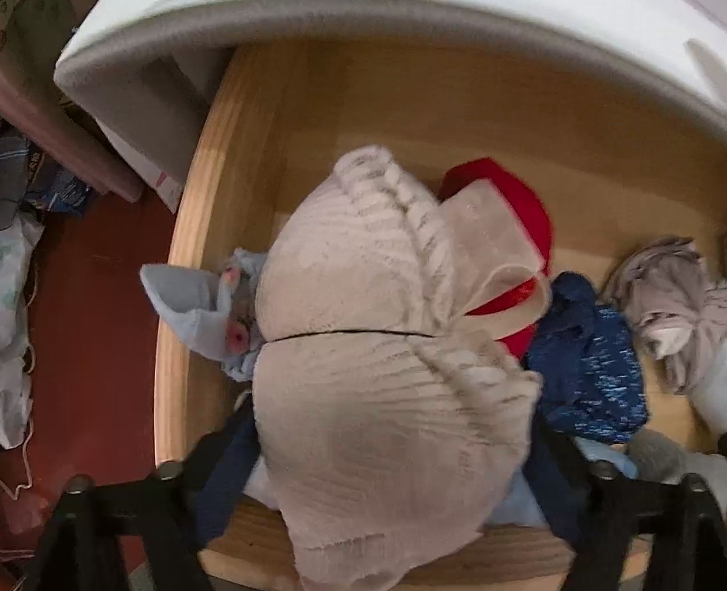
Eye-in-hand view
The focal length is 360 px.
- Taking 30 cm as the threshold, is point (x=662, y=406) beyond it from the camera?
a. No b. Yes
- a.
- Taking 40 cm as the threshold, is point (x=636, y=118) beyond it from the camera?
a. Yes b. No
- b.
- Taking 20 cm as the threshold, is point (x=317, y=547) beyond it from the camera?
a. No b. Yes
- a.
- Taking 18 cm as the threshold, is point (x=287, y=348) beyond it from the camera?
a. No b. Yes
- a.
- Taking 3.6 cm as the threshold, is point (x=362, y=586) beyond it from the camera?
a. Yes b. No
- a.
- Taking 2.8 cm as the threshold, is point (x=128, y=515) beyond it from the camera?
a. No b. Yes
- b.
